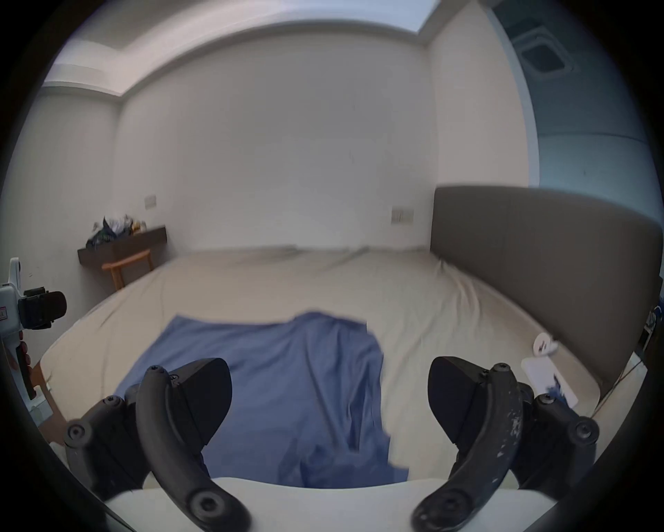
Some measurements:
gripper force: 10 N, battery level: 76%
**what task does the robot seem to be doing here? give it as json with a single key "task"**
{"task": "handling or folding a piece of clothing laid out on a bed"}

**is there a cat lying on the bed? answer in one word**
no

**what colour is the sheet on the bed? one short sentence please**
the sheet is beige.

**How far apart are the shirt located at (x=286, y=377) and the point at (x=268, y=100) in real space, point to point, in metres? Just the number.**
1.6

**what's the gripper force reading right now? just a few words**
10 N

